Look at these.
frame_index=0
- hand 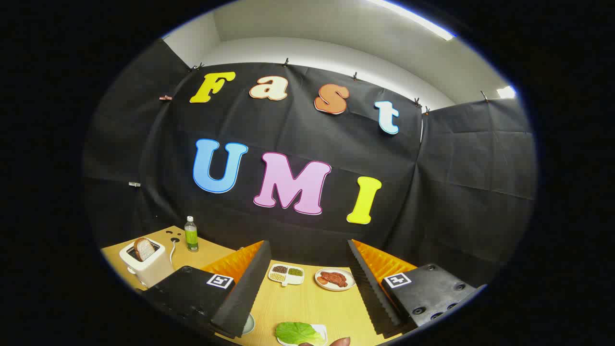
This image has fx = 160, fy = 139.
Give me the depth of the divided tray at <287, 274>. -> ~567 mm
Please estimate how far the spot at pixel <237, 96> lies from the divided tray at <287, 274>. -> ~1108 mm
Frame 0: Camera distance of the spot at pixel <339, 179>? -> ~793 mm
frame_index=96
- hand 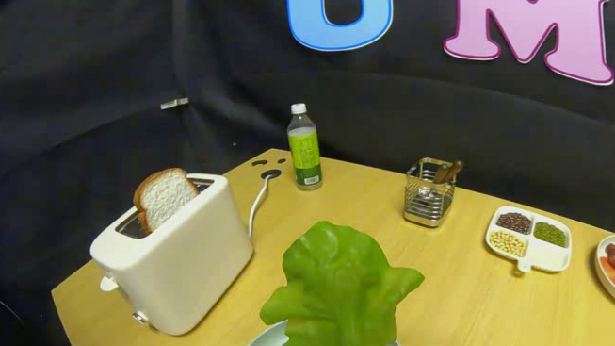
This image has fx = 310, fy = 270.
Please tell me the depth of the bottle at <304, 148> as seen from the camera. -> ~659 mm
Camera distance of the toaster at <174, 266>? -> ~333 mm
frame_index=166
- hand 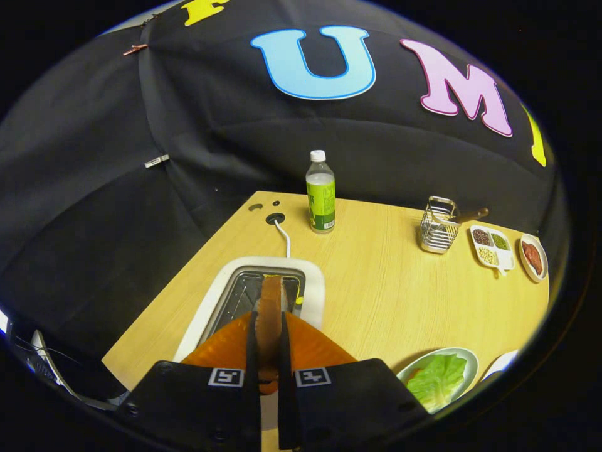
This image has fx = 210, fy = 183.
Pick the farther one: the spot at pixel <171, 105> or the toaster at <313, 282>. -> The spot at pixel <171, 105>
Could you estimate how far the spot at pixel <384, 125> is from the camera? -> ~448 mm
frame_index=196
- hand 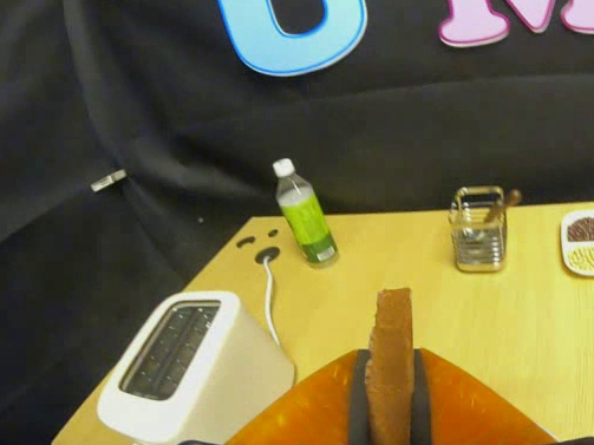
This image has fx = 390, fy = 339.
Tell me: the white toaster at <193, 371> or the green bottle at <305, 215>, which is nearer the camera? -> The white toaster
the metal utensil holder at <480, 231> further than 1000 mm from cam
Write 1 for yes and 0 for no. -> 0
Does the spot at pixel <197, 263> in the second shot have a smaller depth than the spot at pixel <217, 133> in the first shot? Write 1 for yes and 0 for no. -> 1
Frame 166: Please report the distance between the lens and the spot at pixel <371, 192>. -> ~596 mm
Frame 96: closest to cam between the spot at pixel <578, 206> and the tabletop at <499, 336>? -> The tabletop at <499, 336>
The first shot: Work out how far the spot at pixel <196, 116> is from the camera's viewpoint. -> ~708 mm
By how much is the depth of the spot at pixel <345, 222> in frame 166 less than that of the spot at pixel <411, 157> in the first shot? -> 330 mm
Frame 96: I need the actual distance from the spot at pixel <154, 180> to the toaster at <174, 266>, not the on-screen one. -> ~124 mm
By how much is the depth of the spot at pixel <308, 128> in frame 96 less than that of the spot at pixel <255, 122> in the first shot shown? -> 98 mm
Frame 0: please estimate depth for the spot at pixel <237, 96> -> ~740 mm
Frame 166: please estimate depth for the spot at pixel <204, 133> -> ~601 mm
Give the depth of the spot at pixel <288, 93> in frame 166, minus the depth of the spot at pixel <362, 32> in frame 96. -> -191 mm
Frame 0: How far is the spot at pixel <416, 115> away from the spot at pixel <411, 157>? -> ~384 mm
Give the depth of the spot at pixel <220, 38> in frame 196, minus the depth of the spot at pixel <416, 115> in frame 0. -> -152 mm
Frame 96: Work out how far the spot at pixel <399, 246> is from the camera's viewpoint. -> ~477 mm
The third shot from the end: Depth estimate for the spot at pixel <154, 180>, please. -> ~361 mm
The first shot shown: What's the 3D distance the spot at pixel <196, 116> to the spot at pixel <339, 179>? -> ~982 mm
